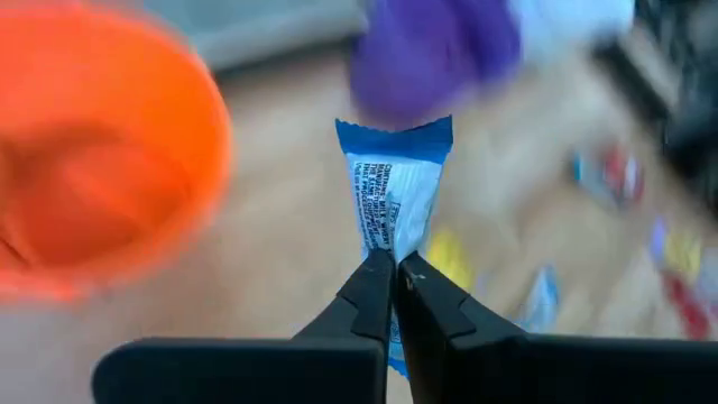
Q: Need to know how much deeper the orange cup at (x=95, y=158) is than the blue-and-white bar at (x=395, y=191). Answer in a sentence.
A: The depth offset of the orange cup at (x=95, y=158) relative to the blue-and-white bar at (x=395, y=191) is 0.16 metres.
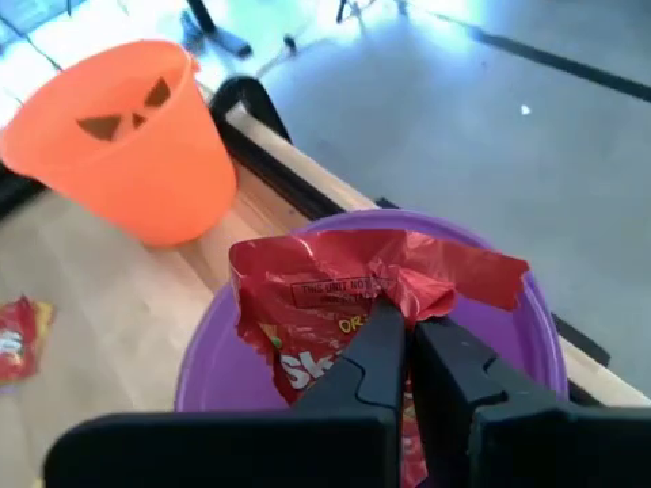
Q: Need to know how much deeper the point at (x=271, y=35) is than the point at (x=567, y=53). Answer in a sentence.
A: The depth offset of the point at (x=271, y=35) relative to the point at (x=567, y=53) is 0.69 metres.
